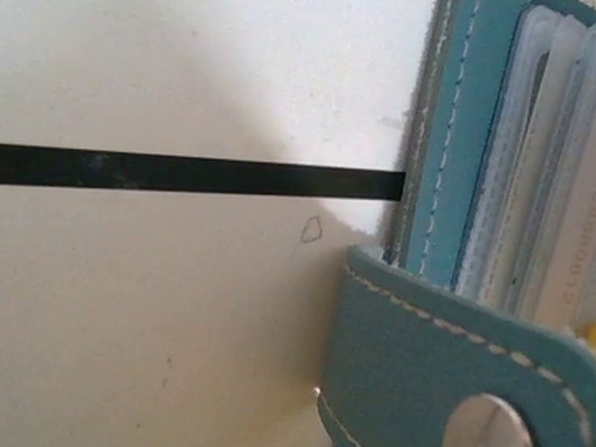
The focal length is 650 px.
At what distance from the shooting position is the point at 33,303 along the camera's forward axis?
0.226 feet

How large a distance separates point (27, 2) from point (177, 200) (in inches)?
0.94

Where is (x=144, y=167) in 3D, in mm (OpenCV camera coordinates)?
(-16, -6, 72)

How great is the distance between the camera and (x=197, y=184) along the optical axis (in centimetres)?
7.5

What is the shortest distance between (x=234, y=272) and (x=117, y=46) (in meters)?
0.028

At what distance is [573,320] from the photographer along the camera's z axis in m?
0.095

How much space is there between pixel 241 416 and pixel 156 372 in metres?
0.014

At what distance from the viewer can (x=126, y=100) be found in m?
0.070

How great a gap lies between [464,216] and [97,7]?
5.3cm

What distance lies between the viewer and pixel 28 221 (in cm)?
6.7

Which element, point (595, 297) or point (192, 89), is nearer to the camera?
point (192, 89)

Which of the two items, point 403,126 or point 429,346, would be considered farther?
point 403,126

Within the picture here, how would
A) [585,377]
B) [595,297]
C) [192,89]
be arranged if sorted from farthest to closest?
[595,297] → [192,89] → [585,377]

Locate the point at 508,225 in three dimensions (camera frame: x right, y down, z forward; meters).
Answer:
(0.030, 0.000, 0.091)

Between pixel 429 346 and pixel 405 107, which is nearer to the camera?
pixel 429 346

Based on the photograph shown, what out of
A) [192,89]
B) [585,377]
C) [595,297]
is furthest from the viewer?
[595,297]

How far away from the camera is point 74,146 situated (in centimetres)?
6.8

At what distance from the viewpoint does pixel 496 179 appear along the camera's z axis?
0.295ft

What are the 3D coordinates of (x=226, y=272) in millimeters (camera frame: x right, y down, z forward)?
(-8, 6, 79)

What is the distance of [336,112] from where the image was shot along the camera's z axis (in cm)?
8.2

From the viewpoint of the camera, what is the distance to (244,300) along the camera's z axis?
0.081m
